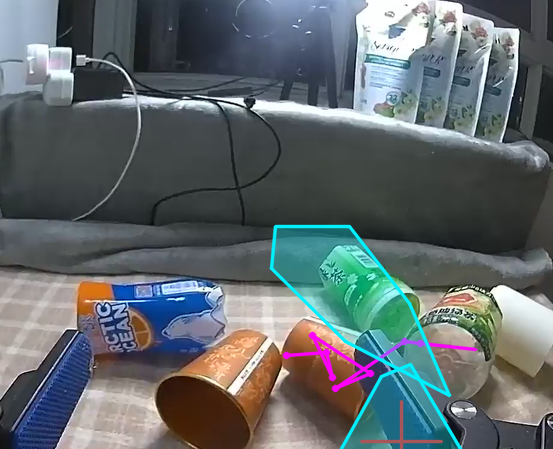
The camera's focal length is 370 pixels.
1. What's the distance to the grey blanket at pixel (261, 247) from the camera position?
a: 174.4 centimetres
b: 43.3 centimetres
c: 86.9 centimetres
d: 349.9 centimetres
b
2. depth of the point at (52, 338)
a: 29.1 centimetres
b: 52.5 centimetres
a
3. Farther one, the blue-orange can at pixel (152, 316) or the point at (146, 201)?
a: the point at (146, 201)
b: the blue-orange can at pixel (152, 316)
a
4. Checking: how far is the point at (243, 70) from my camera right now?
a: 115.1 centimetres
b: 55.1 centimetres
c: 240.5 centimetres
a
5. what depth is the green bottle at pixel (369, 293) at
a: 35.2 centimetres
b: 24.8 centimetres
a
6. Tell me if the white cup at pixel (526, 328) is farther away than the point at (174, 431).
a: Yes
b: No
a
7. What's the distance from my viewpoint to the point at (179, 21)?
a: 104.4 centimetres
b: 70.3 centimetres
a
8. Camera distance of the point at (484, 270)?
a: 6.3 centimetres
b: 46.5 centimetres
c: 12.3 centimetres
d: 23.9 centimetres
b
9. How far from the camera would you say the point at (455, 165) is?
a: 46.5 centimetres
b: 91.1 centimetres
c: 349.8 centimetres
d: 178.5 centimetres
a
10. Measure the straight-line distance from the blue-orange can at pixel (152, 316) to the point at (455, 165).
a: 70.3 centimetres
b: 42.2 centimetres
b
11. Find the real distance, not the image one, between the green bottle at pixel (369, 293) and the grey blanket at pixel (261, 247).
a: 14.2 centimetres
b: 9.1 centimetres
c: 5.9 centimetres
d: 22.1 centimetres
a
